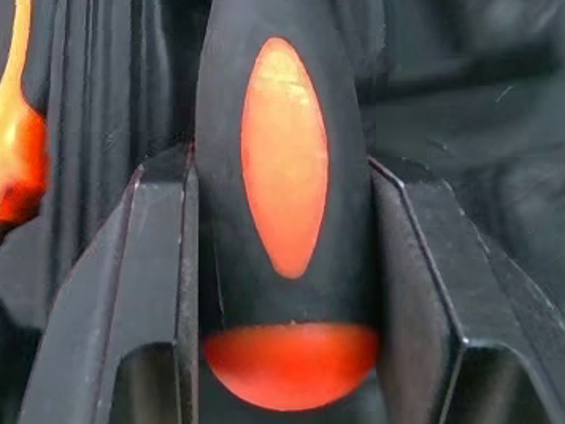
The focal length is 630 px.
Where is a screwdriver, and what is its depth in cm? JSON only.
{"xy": [281, 164], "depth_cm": 7.8}
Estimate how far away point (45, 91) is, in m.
0.14
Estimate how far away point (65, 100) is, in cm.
13.8
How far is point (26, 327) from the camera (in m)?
0.13
